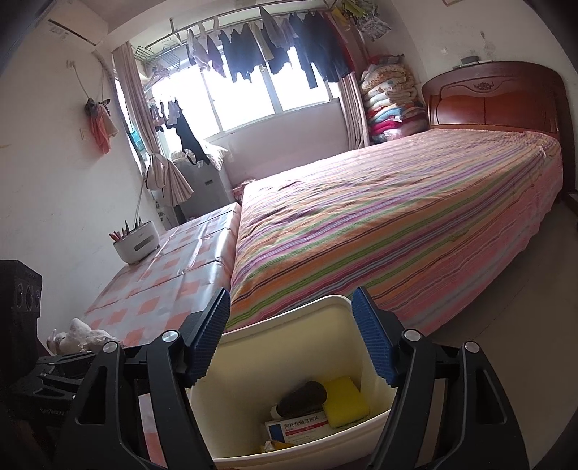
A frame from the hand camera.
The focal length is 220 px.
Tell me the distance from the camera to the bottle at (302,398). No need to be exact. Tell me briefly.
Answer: Maybe 275 millimeters.
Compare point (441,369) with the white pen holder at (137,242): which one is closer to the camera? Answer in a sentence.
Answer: Point (441,369) is closer to the camera.
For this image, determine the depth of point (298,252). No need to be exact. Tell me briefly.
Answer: Roughly 410 millimeters.
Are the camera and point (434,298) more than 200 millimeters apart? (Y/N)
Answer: Y
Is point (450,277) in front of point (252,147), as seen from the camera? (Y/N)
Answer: Y
